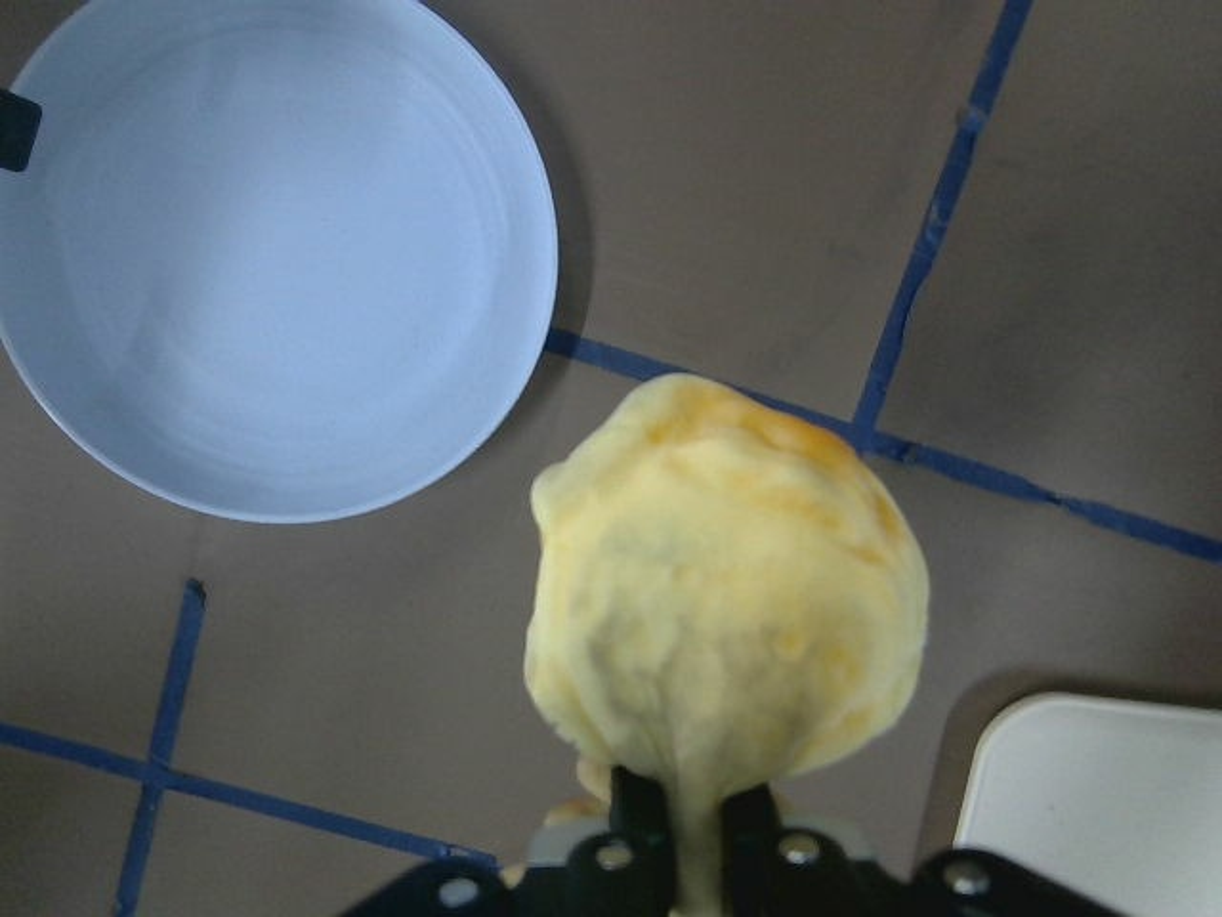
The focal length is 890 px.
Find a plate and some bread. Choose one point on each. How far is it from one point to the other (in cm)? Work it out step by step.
Plate: at (266, 249), depth ≈ 34.9 cm
Bread: at (728, 572), depth ≈ 15.2 cm
Gap across the image ≈ 18.6 cm
Depth gap = 34.9 - 15.2 = 19.7 cm
Straight-line distance = √(gap across the image² + depth gap²) = √(18.6² + 19.7²) = 27.1 cm
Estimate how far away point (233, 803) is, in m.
0.398
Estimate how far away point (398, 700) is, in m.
0.390
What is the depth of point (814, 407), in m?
0.366
